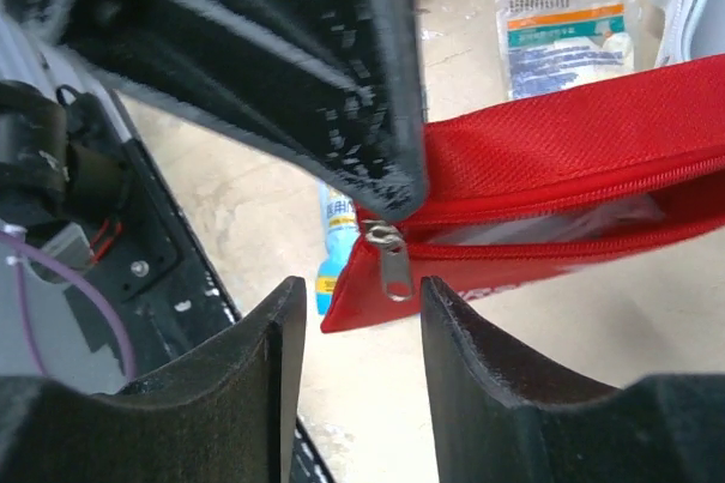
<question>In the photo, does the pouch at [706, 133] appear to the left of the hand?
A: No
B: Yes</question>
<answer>A</answer>
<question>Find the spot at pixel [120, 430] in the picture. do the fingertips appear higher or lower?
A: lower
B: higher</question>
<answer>B</answer>
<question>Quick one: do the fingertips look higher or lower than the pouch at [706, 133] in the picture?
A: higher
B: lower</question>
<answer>B</answer>
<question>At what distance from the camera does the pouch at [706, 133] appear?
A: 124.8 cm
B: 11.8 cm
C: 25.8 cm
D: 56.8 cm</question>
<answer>B</answer>
